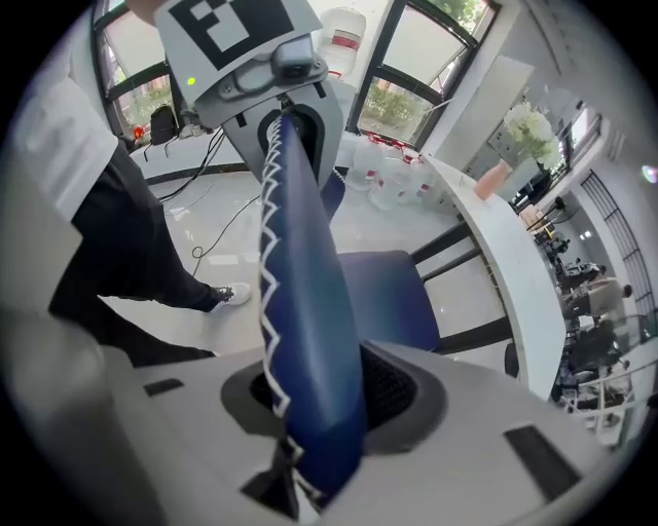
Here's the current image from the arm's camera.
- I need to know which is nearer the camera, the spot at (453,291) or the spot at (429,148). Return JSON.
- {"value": "spot at (453,291)"}
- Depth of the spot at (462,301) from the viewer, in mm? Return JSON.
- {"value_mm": 1104}
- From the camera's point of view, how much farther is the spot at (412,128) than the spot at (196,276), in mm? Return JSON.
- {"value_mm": 669}
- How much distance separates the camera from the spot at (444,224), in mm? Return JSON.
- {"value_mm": 1584}
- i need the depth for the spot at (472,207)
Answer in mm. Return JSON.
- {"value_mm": 284}
